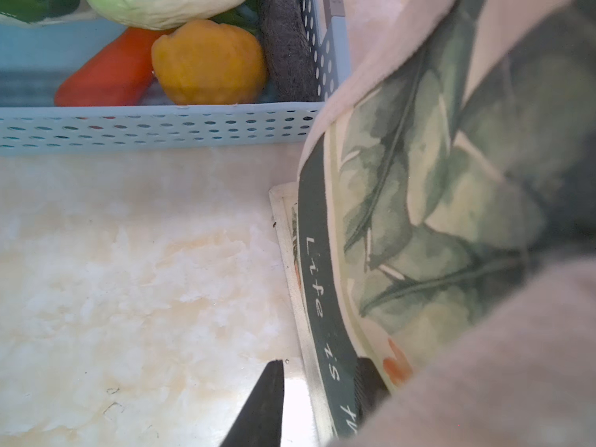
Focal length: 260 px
Q1. To set a cup down right next to the cabbage at (140, 18), which side of the image should it go on, left or right?
A1. left

Q2. With columns numbered from the left edge, is the column shift that would bring the cabbage at (140, 18) to the centre negative or positive?
A2. positive

